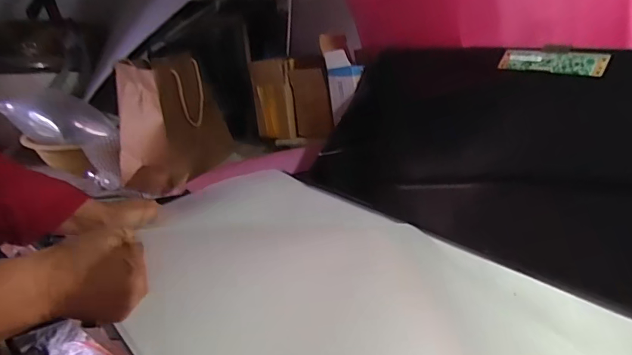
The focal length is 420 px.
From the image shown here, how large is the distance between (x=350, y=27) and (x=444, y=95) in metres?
0.28

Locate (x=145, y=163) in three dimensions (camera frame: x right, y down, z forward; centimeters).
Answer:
(-35.1, -2.9, 86.9)

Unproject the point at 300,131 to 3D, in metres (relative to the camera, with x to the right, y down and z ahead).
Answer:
(-0.038, -0.113, 1.030)

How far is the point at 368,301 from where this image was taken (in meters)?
0.45

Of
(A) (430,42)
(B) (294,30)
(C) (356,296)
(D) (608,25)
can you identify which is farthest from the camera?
(B) (294,30)

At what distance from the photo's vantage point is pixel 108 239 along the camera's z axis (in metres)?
0.39

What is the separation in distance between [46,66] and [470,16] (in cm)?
129.6

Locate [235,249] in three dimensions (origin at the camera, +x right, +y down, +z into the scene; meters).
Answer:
(-0.089, 0.080, 0.470)

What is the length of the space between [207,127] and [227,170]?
0.12 m

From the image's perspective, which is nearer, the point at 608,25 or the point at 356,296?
the point at 356,296

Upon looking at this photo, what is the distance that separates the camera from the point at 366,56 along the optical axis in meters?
1.04

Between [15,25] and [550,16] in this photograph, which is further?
[15,25]

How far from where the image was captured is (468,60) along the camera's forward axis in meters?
0.95

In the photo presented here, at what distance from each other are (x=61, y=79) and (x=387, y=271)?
3.946 ft

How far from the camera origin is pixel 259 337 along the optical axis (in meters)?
0.37

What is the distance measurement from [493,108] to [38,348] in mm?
1426

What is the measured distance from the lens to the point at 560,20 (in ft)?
2.27

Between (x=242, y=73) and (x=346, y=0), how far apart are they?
1.052ft

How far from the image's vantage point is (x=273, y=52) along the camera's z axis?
1.15 m

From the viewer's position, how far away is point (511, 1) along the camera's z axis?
0.69m

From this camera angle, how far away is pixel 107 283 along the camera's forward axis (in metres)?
0.37

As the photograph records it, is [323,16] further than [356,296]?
Yes

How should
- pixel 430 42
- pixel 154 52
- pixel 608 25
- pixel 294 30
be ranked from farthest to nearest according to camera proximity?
pixel 294 30
pixel 154 52
pixel 430 42
pixel 608 25
